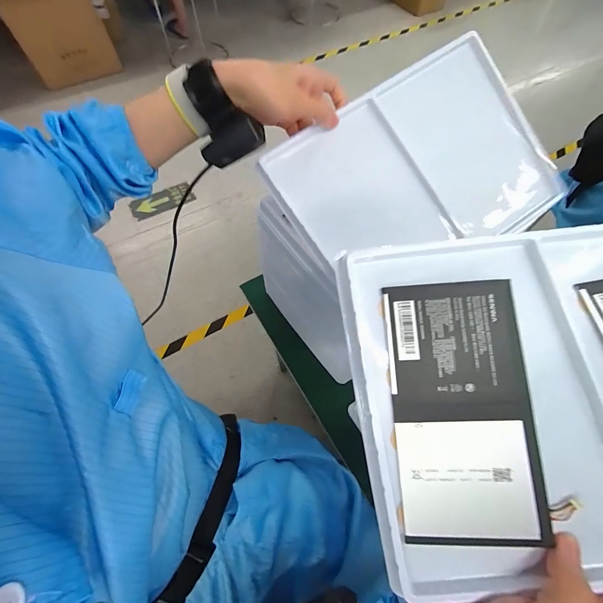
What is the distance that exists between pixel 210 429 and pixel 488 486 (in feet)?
0.906

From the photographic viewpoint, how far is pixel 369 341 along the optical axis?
219 millimetres

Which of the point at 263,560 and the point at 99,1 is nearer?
the point at 263,560

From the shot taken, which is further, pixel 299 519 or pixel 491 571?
pixel 299 519

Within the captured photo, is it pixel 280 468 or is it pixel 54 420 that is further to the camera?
pixel 280 468

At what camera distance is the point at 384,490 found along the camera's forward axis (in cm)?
20.2

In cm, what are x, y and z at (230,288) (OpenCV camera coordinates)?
(-28.1, -5.3, 121.4)

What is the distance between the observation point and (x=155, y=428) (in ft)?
0.722

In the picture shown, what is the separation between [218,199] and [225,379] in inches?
34.69

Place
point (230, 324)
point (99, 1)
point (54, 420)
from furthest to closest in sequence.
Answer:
1. point (99, 1)
2. point (230, 324)
3. point (54, 420)

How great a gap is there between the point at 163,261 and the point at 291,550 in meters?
1.219

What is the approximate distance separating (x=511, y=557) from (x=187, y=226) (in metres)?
1.422

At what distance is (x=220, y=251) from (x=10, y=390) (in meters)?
1.179

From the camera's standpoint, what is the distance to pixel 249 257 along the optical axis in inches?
51.09

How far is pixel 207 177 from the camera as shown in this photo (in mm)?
1449

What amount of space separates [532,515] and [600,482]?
48mm

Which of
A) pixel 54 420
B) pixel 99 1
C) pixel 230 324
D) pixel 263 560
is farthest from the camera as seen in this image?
pixel 99 1

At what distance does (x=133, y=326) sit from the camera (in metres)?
0.235

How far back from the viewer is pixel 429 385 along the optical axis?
0.215 metres

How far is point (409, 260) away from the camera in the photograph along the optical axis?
0.781ft

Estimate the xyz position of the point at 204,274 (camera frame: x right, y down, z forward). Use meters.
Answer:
(-0.394, -0.110, 1.245)

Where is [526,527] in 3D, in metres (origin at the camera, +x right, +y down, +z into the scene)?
(0.144, 0.145, 0.195)

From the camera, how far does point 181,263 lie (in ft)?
4.142
